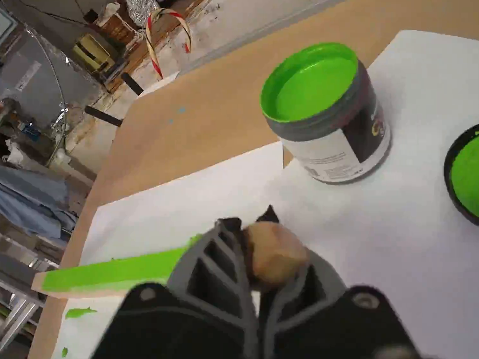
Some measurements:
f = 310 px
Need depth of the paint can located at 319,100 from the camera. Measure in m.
roughly 0.186 m

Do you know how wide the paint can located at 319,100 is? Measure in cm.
roughly 6.3 cm

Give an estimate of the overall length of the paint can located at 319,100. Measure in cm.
roughly 9.9 cm

